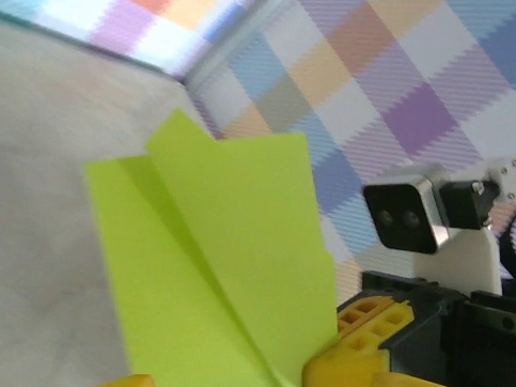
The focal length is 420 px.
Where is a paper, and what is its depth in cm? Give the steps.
Pixel: (220, 267)
Endpoints: (124, 333), (332, 286)
Size in the image = √((332 - 124)² + (333 - 286)²) = 213 px
Actual size ≈ 9.2 cm
Depth = focal length · actual size / size in the image = 420 · 9.2 / 213 = 18.1 cm
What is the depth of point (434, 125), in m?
0.680
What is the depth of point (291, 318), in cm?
18.4
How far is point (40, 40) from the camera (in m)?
0.526
